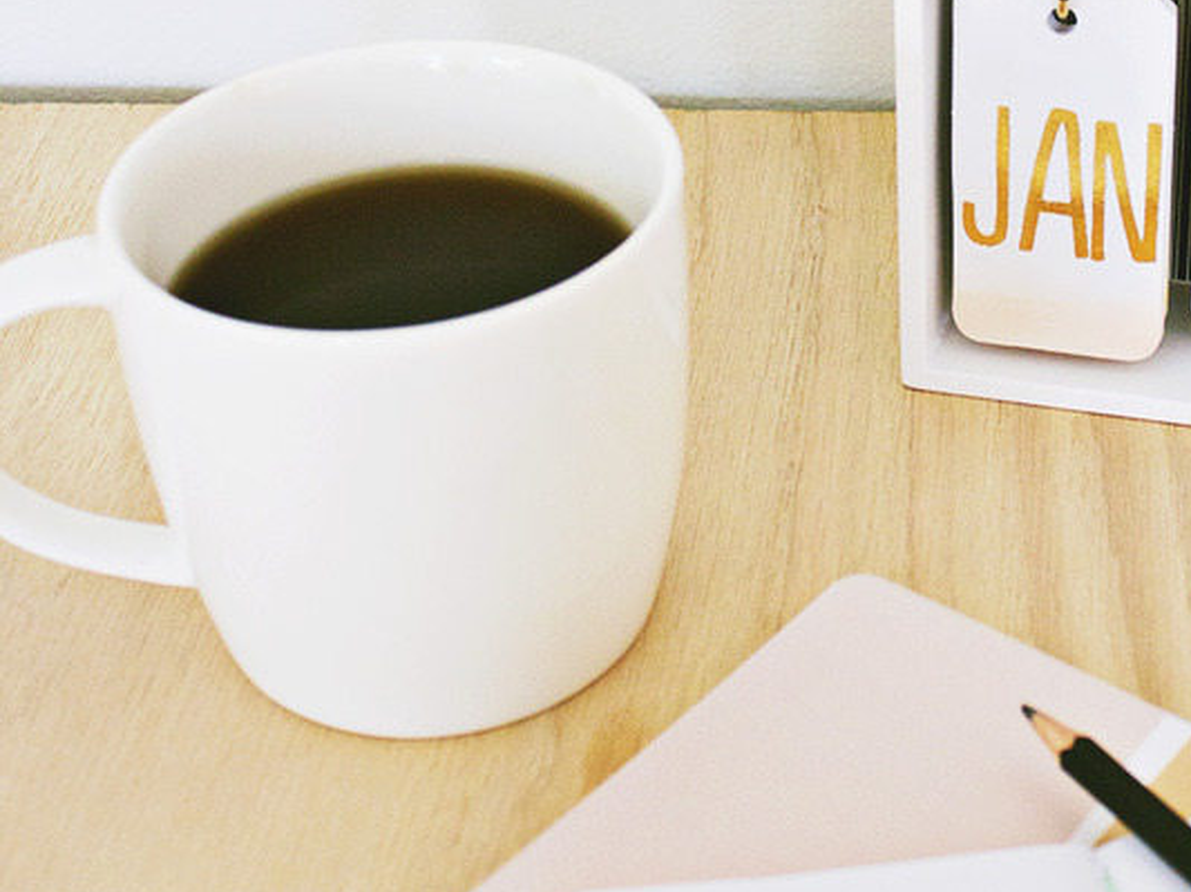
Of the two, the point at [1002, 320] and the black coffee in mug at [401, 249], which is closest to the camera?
the black coffee in mug at [401, 249]

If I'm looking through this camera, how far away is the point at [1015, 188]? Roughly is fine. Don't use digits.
fifty-four centimetres

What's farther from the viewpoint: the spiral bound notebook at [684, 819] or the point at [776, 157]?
the point at [776, 157]

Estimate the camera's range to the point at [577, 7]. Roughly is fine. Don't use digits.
sixty-seven centimetres

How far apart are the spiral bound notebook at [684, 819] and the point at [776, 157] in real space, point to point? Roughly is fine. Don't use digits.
twenty-four centimetres

